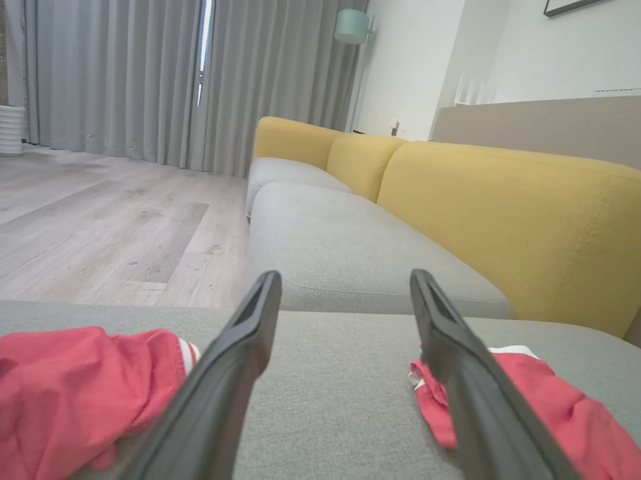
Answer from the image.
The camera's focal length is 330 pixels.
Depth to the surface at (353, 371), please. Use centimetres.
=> 30.5
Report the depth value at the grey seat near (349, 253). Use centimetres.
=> 71.1
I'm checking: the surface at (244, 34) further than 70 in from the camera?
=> Yes
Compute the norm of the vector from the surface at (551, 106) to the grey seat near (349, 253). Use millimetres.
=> 984
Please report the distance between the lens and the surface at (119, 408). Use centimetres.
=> 18.9
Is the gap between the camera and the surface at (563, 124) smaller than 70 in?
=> Yes
